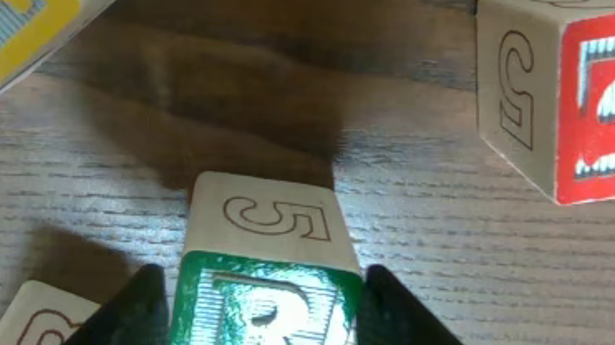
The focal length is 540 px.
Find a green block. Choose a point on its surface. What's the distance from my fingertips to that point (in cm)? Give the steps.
Where the fingertips would meet: pixel (252, 296), depth ≈ 9.5 cm
Green block: pixel (262, 312), depth ≈ 8.6 cm
Forward = object depth - fingertip depth = 8.6 - 9.5 = -0.9 cm
Right of the fingertips ≈ 0.2 cm
Down from the fingertips ≈ -0.1 cm
Straight-line distance = √(forward² + right² + down²) = √((-0.9)² + 0.2² + (-0.1)²) = 0.9 cm
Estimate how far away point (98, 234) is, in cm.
11.9
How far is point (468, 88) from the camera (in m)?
0.110
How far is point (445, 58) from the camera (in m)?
0.108
